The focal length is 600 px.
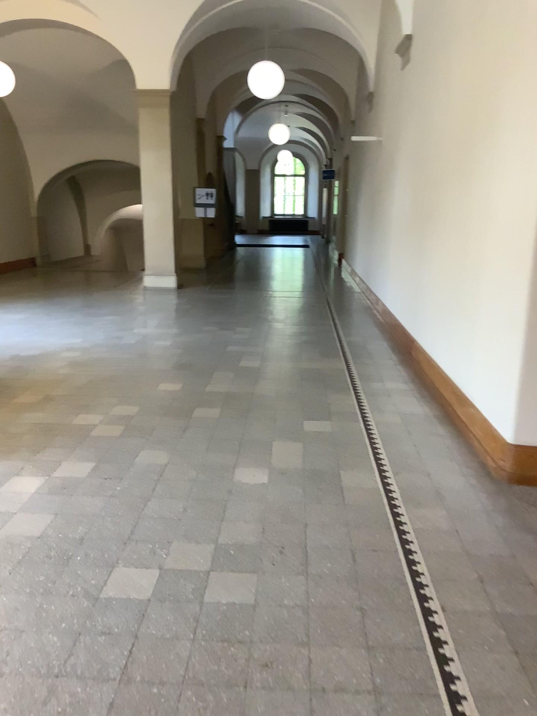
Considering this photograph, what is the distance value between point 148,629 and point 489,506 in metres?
1.81

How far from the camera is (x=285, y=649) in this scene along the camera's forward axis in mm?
2020

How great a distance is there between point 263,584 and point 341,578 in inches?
12.5

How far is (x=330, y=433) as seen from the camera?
3.94m

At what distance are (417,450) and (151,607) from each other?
80.1 inches

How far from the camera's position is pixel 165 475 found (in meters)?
3.27

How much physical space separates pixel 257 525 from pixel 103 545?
0.69m

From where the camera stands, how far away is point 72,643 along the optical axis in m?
2.02

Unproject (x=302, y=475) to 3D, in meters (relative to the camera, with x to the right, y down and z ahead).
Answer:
(0.19, 0.70, 3.33)

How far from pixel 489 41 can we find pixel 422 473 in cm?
295

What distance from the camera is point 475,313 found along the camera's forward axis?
408cm

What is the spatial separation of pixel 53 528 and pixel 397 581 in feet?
5.04

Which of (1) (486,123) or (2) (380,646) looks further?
(1) (486,123)

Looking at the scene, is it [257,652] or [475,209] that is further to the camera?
[475,209]

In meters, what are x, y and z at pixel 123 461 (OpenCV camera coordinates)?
(-0.83, 0.64, 3.43)

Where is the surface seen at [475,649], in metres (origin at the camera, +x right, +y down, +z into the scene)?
(0.71, 1.01, 2.02)

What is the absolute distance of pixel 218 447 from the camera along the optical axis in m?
3.67

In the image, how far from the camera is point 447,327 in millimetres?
4840

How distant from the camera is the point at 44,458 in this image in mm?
3451

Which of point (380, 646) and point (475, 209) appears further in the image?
point (475, 209)

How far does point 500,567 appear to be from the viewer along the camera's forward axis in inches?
97.9
